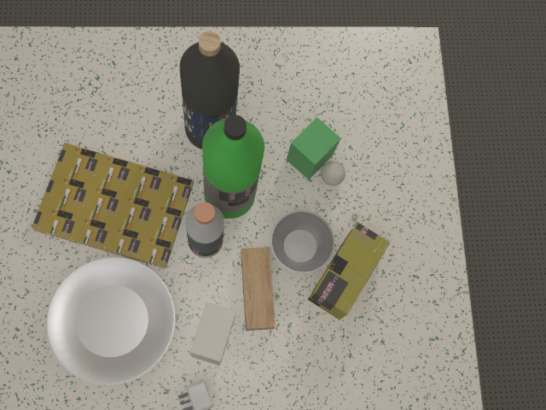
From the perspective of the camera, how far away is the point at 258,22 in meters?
2.043

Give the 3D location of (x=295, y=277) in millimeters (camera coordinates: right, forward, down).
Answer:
(38, 1231, 121)

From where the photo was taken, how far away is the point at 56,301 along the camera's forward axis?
117.3 centimetres

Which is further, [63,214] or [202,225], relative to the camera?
[63,214]

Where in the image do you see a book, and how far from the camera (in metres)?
[113,205], 1.223 metres

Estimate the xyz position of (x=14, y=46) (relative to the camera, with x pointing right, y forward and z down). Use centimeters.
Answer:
(-46.0, 130.5, -28.1)

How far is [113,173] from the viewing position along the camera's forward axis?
123.8 cm

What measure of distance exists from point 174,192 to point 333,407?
43.8 centimetres

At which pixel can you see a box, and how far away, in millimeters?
(349, 271), 1166 millimeters

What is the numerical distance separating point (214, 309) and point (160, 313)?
117 millimetres

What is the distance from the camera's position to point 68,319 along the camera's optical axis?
3.854 feet

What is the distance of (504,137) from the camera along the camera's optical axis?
2.006 m

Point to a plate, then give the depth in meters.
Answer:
[110,320], 1.183 meters

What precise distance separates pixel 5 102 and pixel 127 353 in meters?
0.486

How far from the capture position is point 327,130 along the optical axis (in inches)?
48.02

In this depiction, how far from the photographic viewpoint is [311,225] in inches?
48.97

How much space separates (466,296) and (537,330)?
2.387 feet

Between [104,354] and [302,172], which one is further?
[302,172]

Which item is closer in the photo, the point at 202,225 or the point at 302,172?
the point at 202,225

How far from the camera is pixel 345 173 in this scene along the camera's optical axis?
125.7 centimetres
